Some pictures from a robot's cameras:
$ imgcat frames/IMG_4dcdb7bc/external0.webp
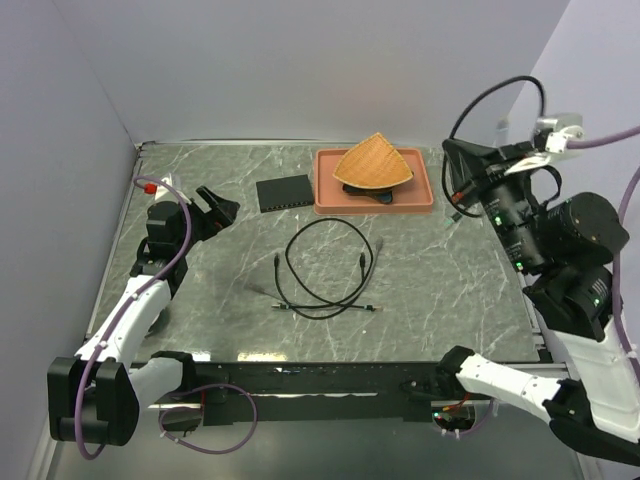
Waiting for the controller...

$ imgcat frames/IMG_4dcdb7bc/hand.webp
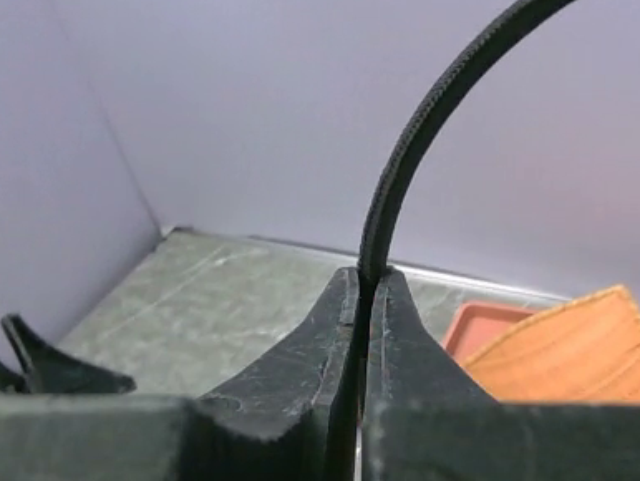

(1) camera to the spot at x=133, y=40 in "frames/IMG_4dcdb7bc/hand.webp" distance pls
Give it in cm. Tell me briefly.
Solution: 93.4 cm from the camera.
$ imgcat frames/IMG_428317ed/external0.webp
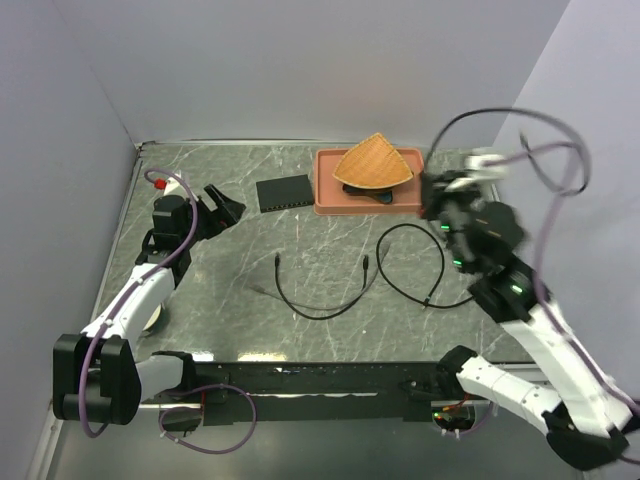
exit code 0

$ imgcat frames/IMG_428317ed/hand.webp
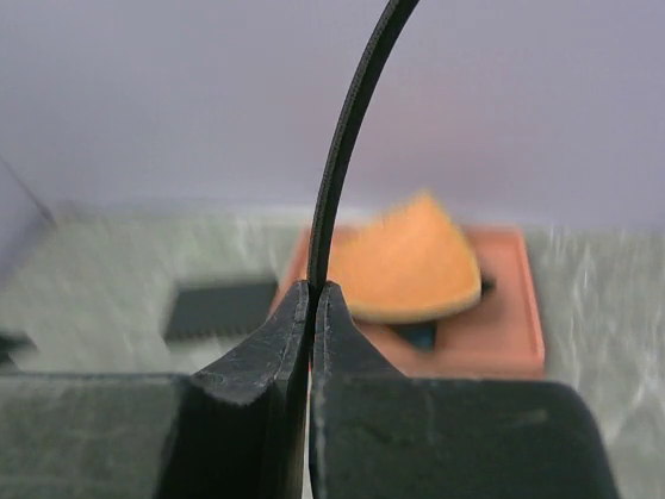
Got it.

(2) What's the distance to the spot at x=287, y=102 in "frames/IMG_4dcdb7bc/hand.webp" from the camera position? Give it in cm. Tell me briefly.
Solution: 87.3 cm.
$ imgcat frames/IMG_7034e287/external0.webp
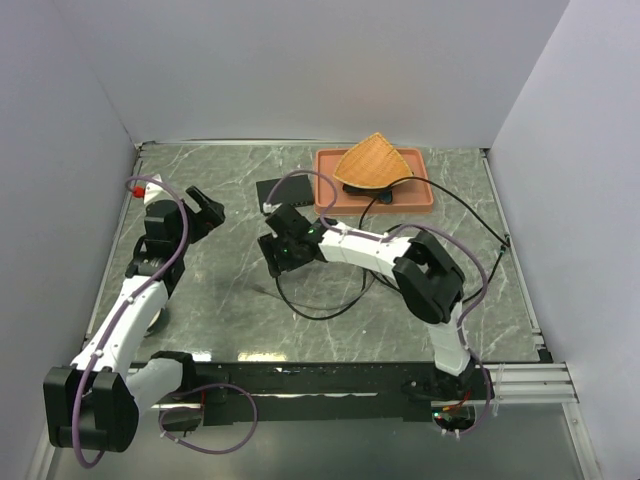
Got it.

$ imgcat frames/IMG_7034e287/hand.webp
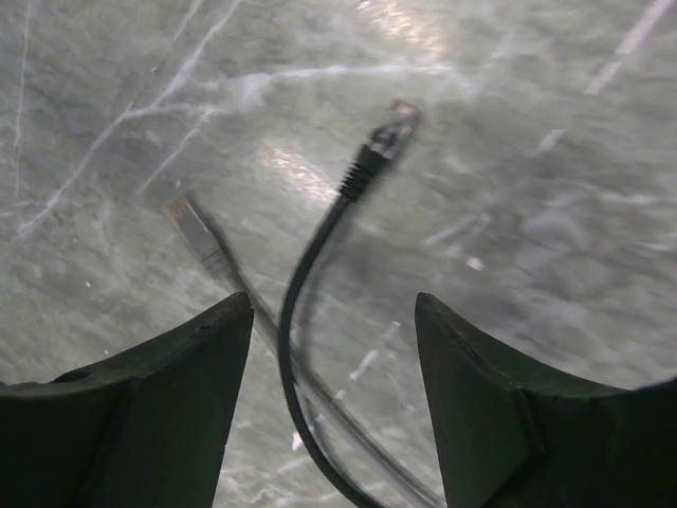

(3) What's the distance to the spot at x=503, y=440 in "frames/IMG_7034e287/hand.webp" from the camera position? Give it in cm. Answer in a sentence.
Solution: The spot at x=503, y=440 in "frames/IMG_7034e287/hand.webp" sits about 6.7 cm away.
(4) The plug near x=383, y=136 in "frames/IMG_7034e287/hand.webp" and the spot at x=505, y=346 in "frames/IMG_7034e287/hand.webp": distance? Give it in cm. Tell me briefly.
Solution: About 10.2 cm.
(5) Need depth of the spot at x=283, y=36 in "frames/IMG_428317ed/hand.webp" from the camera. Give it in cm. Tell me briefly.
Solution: Roughly 59.8 cm from the viewpoint.
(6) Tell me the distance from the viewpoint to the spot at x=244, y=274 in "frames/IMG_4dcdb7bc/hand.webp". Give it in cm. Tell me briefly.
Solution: 101.7 cm or so.
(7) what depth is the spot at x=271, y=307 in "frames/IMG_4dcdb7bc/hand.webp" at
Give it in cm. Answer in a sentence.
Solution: Its depth is about 94.8 cm.
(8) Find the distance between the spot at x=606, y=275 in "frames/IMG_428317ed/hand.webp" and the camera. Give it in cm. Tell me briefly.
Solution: About 61.9 cm from the camera.
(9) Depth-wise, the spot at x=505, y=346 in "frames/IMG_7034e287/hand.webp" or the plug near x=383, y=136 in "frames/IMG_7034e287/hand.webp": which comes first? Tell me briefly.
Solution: Should be the spot at x=505, y=346 in "frames/IMG_7034e287/hand.webp".
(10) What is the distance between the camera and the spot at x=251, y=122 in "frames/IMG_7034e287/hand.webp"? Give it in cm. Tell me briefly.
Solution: Somewhere near 18.1 cm.
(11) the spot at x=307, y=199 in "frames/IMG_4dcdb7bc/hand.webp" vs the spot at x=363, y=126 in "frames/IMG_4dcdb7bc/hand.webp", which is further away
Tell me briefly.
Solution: The spot at x=307, y=199 in "frames/IMG_4dcdb7bc/hand.webp".
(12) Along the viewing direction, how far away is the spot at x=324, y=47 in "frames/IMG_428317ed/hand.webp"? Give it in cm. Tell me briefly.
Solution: Close to 59.6 cm.
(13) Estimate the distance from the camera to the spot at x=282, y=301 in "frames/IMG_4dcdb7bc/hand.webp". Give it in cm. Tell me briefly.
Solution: Approximately 95.2 cm.
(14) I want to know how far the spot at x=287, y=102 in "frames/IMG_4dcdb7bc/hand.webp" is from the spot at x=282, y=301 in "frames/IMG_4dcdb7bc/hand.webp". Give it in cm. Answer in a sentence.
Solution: It comes to 28.2 cm.
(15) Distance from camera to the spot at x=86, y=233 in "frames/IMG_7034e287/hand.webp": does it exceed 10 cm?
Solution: Yes
